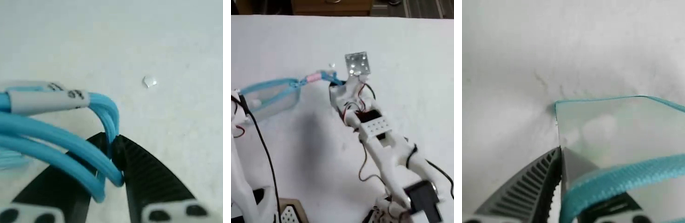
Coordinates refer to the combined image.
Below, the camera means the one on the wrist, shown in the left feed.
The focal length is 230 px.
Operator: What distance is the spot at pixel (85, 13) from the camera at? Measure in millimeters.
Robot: The spot at pixel (85, 13) sits about 311mm away.
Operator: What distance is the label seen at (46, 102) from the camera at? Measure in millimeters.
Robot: The label seen at (46, 102) sits about 94mm away.
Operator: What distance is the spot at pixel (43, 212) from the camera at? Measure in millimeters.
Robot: The spot at pixel (43, 212) sits about 78mm away.
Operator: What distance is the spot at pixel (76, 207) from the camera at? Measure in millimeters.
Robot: The spot at pixel (76, 207) sits about 88mm away.
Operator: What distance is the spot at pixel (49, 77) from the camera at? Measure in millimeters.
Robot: The spot at pixel (49, 77) sits about 265mm away.
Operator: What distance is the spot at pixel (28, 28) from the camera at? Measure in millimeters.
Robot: The spot at pixel (28, 28) sits about 313mm away.
